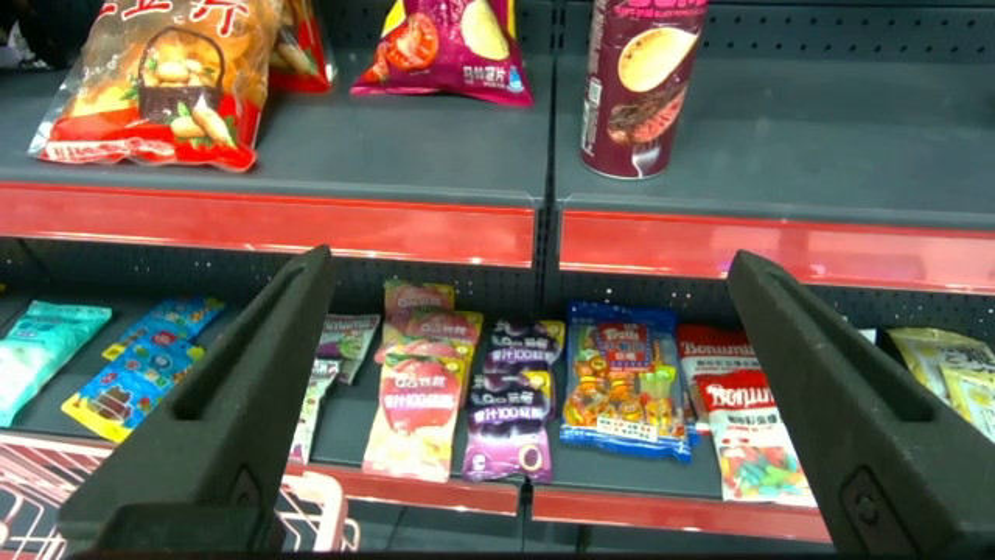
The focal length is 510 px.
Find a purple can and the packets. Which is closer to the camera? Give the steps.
Purple can: at (638, 86), depth ≈ 31.5 cm
Packets: at (498, 406), depth ≈ 67.2 cm
Comparison: 31.5 < 67.2
Closer: purple can
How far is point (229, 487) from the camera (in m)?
0.076
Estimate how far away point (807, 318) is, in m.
0.103
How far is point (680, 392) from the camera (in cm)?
67.1
